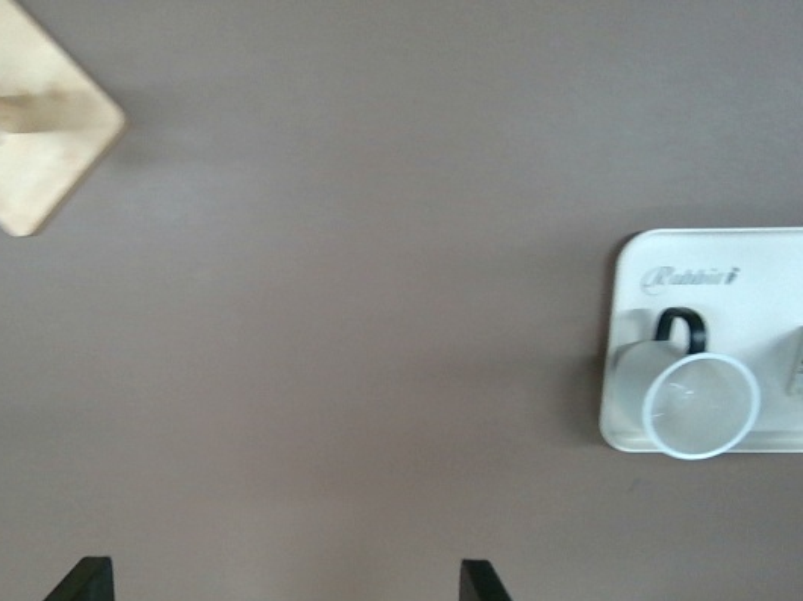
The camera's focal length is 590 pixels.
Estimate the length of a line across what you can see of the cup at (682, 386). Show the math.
Actual size ≈ 11.7 cm
Opposite edges: (641, 343), (736, 442)
Apparent size = √((736 − 641)² + (442 − 343)²) = 137 px
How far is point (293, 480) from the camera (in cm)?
63.0
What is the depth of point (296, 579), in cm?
66.1
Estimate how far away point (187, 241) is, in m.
0.573
